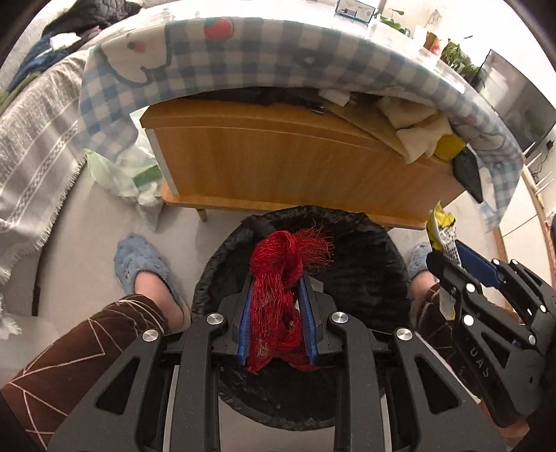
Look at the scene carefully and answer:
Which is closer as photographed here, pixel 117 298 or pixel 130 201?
pixel 117 298

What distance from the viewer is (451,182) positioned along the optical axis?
0.919ft

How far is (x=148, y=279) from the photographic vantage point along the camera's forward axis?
0.380 m

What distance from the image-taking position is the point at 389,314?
0.862 ft

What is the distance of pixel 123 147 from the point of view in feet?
0.692

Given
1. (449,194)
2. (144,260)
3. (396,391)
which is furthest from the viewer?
(144,260)

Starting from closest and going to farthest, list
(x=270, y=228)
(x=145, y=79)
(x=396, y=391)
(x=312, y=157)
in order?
1. (x=396, y=391)
2. (x=145, y=79)
3. (x=270, y=228)
4. (x=312, y=157)

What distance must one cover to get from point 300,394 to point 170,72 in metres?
0.406

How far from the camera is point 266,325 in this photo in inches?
3.68

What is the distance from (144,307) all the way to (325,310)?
334 millimetres

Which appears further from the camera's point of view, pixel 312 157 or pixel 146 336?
pixel 312 157

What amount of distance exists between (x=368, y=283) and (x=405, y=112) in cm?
25.9

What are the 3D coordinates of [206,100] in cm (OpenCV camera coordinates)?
(-8.7, -16.1, 22.4)

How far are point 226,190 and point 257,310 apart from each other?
28.5cm

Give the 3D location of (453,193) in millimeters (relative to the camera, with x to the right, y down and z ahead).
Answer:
(348, -68, 309)

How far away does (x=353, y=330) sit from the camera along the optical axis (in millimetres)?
67

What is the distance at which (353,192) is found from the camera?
0.342 m

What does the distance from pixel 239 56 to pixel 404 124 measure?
0.218m

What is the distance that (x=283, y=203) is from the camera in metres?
0.381

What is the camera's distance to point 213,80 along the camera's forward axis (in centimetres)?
16.6

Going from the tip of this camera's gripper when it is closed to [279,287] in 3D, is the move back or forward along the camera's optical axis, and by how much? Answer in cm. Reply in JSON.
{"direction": "back", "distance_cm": 2.7}

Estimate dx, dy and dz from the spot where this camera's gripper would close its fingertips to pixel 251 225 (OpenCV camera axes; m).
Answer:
(-0.028, -0.038, 0.117)

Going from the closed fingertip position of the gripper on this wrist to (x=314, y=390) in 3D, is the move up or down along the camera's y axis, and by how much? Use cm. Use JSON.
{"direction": "down", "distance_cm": 19.7}

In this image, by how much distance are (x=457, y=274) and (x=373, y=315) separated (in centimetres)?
21.6

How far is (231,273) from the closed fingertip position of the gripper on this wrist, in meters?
0.151

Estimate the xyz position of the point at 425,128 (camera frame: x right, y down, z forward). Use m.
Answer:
(0.193, -0.129, 0.203)
